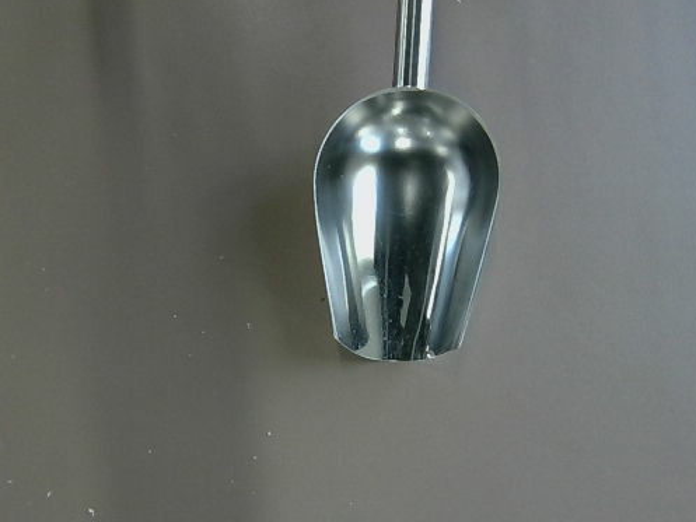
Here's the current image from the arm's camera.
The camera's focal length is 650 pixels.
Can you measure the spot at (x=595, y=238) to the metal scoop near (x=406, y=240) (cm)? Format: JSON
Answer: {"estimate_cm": 11.2}
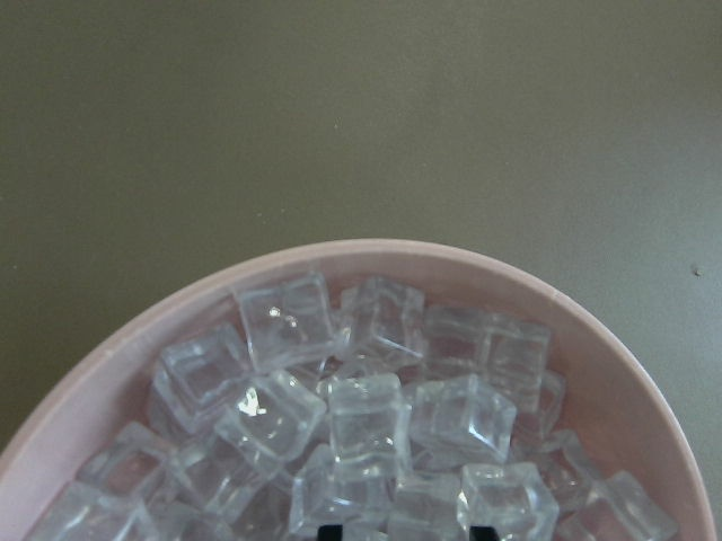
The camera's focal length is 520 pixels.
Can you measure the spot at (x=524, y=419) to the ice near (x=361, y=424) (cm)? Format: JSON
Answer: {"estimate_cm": 5.4}
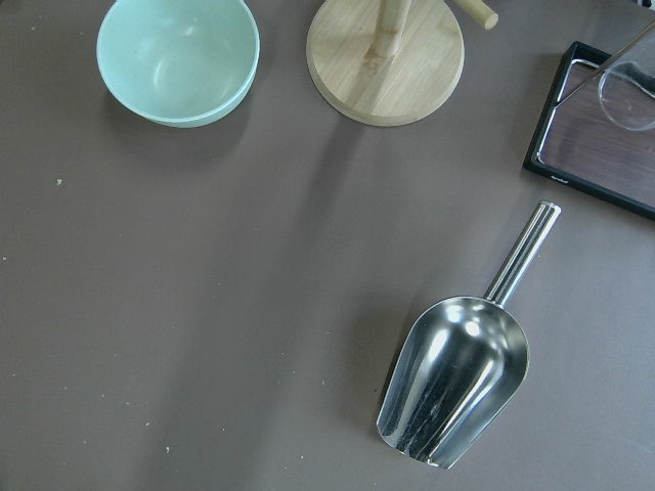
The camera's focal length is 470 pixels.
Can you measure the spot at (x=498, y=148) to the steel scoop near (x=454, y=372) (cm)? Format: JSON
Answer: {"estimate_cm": 21.1}
